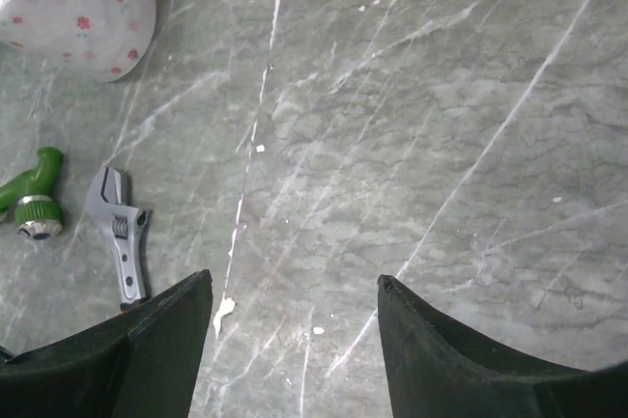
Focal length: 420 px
In the camera's view, which way, left or right, should the pink-dotted white paper roll be pushed to move it away from the gripper?
(1) right
(2) left
2
Would a gripper nudging the pink-dotted white paper roll straight to the image's vertical midline push it right or left?
(1) left
(2) right
2
